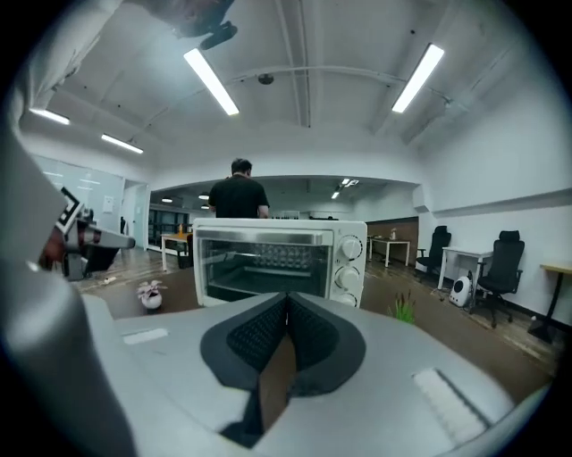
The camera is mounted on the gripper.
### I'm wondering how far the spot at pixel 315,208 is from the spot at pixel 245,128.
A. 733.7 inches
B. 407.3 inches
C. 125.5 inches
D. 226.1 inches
C

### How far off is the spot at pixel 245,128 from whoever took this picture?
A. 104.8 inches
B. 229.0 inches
A

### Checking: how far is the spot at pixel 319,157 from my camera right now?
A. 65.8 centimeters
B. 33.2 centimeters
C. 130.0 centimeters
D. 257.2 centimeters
D

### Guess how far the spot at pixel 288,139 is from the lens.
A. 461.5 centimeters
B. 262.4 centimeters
B

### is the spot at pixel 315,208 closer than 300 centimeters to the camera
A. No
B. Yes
A

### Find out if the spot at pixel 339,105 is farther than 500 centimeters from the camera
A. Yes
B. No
B

